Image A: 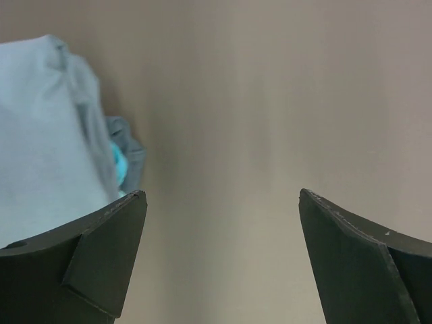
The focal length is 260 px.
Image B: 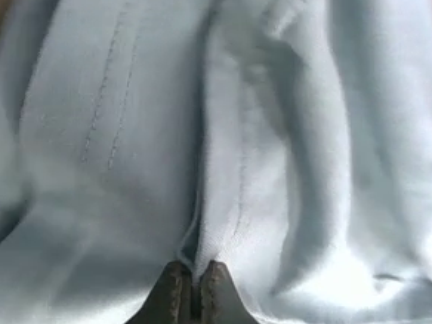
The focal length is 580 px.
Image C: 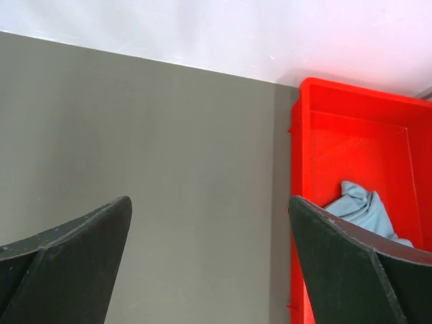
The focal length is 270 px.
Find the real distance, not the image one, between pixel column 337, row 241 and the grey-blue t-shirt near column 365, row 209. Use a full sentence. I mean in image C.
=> distance from pixel column 337, row 241 to the grey-blue t-shirt near column 365, row 209 is roughly 16.6in
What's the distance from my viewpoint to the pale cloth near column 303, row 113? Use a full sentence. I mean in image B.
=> The pale cloth near column 303, row 113 lies at roughly 7.2in from the camera.
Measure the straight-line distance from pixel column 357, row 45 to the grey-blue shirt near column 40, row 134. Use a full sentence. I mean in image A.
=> In the real scene, pixel column 357, row 45 and the grey-blue shirt near column 40, row 134 are separated by 15.4in, point to point.
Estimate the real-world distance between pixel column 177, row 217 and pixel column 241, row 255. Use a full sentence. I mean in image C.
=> The vector from pixel column 177, row 217 to pixel column 241, row 255 has a length of 4.6in.
